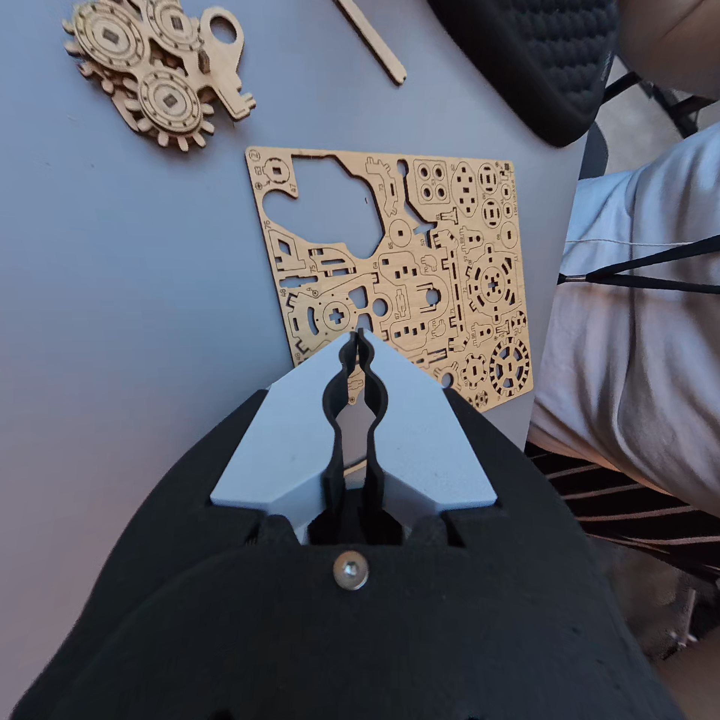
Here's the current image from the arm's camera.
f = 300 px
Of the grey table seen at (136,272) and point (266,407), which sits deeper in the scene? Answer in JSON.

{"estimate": "grey table seen at (136,272)"}

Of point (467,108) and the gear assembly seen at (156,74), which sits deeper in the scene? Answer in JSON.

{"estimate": "point (467,108)"}

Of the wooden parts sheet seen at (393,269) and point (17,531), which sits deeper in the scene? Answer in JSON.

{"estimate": "wooden parts sheet seen at (393,269)"}

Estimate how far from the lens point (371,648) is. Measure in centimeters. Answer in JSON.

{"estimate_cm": 4}

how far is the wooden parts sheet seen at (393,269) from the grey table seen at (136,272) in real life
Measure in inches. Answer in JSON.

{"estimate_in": 5}

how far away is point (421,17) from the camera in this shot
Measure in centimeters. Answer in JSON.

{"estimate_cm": 17}

